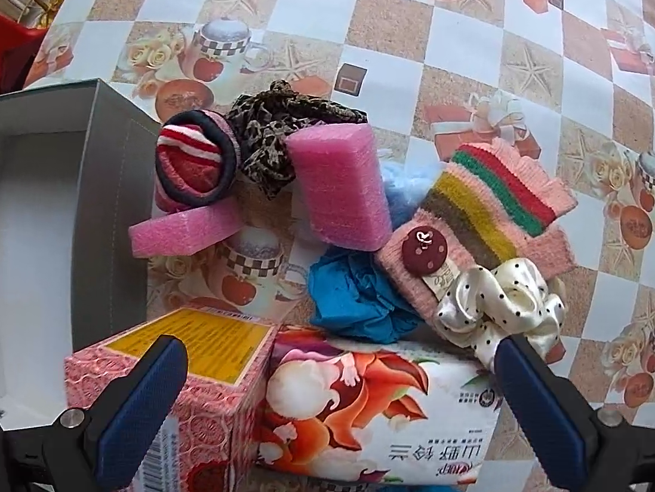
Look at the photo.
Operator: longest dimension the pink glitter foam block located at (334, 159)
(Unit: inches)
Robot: 2.8
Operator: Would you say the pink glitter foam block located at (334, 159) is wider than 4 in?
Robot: no
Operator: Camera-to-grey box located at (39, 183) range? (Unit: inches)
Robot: 10.0
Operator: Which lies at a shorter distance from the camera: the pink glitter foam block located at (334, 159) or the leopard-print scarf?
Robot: pink glitter foam block
